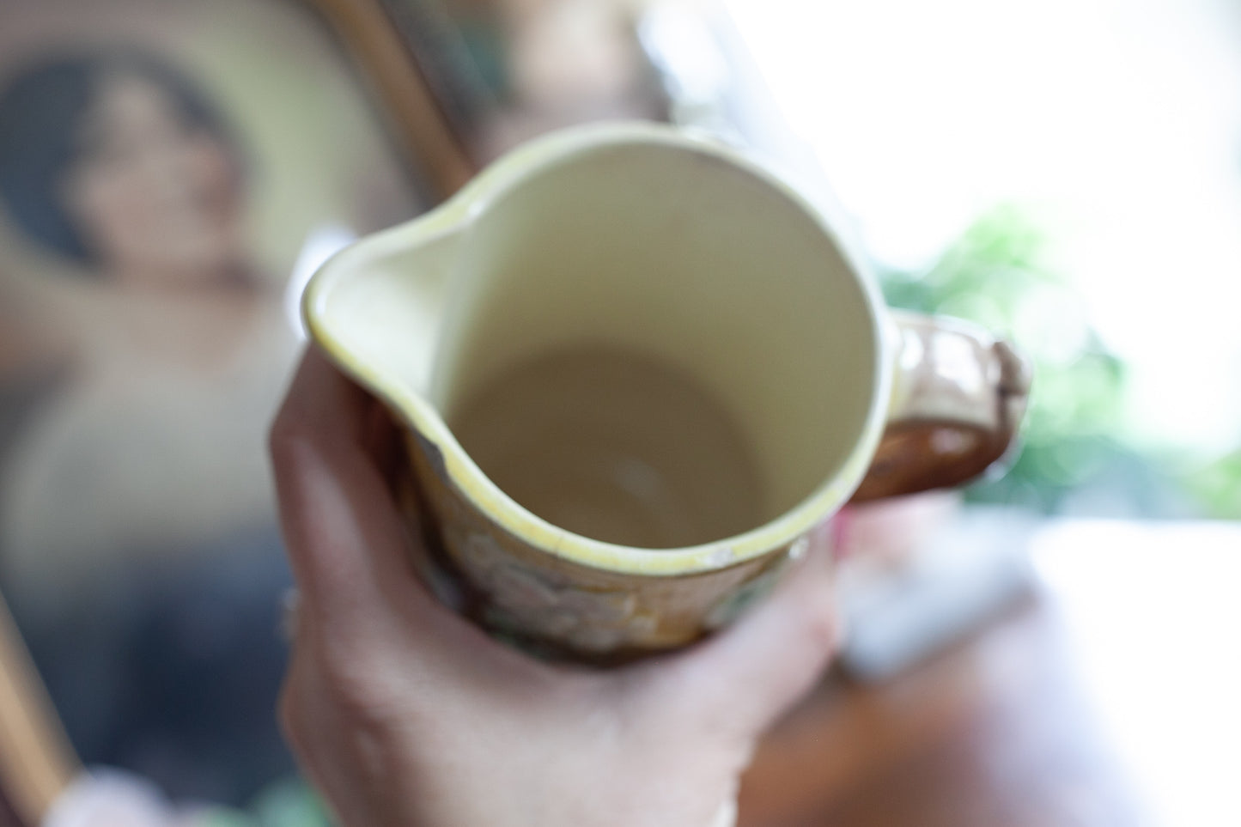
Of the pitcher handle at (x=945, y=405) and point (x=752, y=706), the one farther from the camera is point (x=752, y=706).
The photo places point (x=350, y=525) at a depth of 10 inches.
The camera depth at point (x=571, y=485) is 13 inches.
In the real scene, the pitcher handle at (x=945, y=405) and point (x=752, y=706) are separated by 3 inches, point to point.
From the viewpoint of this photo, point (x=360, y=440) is 10 inches away.
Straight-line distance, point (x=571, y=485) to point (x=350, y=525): 3 inches.
